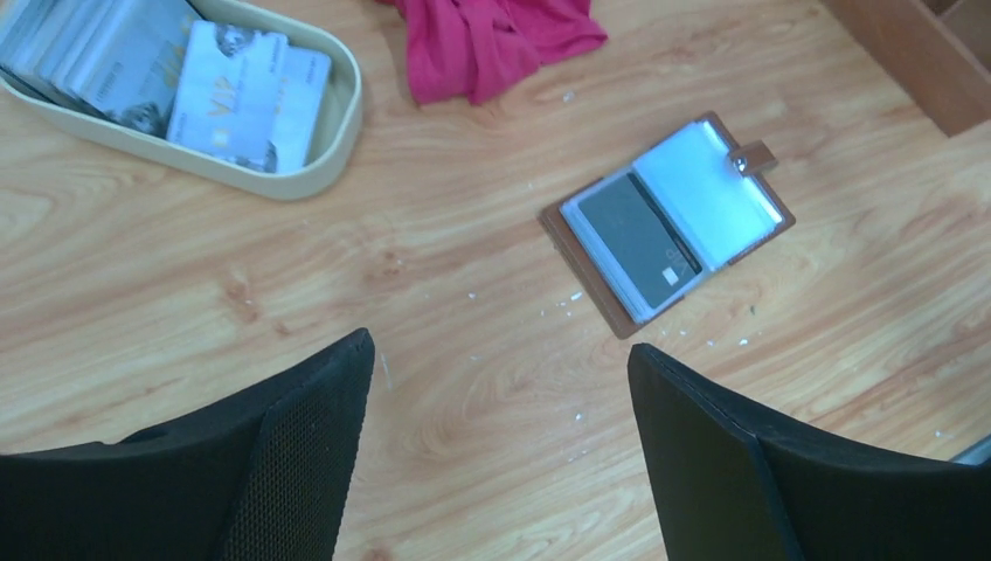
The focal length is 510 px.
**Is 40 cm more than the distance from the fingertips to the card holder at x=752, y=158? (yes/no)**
yes

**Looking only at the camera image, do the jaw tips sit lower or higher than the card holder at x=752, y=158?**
lower

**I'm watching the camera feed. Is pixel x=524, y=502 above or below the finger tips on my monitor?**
below

